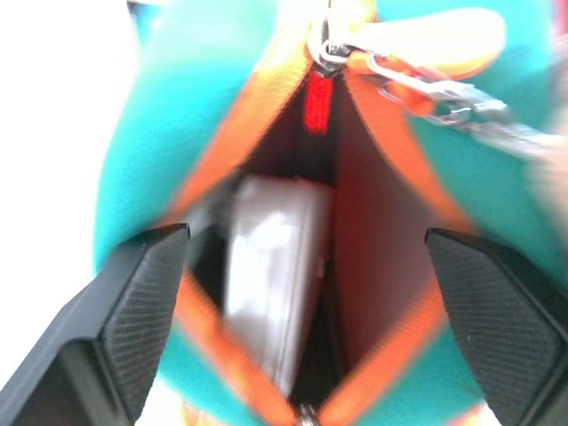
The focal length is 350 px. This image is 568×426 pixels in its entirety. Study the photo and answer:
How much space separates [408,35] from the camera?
0.070 metres

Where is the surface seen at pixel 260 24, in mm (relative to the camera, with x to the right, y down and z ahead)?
(-5, -42, 77)

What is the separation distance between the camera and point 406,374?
97 mm

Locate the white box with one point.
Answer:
(272, 292)

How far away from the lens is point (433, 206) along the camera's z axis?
91 millimetres

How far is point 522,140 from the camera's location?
0.066 meters

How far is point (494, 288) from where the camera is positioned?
70mm

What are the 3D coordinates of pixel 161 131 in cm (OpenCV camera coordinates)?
(-2.7, -1.8, 7.7)

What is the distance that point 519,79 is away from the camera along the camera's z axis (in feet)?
0.212

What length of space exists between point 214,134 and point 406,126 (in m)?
0.044

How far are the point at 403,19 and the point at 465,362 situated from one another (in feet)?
0.271

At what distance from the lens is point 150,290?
7.1 cm

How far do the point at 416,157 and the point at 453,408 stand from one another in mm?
69

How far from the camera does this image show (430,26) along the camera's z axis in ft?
0.225

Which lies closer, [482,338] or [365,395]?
[482,338]

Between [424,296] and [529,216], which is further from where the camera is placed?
[424,296]

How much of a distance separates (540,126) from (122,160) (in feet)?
0.276
